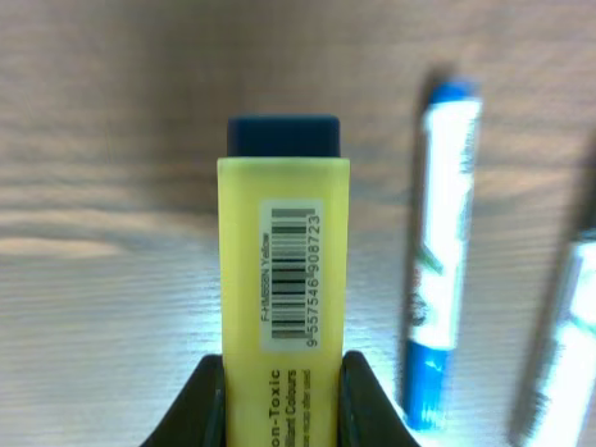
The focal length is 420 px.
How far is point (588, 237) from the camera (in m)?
0.164
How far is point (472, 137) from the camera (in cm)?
16.8
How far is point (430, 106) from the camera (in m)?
0.165
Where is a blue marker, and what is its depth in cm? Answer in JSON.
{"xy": [455, 104], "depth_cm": 15.2}
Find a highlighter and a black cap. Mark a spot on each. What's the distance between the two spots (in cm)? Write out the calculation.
Highlighter: pixel (282, 168), depth ≈ 7.7 cm
Black cap: pixel (264, 135), depth ≈ 7.9 cm
Offset across the image ≈ 0.7 cm
Depth offset = 7.9 − 7.7 = 0.2 cm
Total distance = √(offset across the image² + depth offset²) = √(0.7² + 0.2²) = 0.7 cm
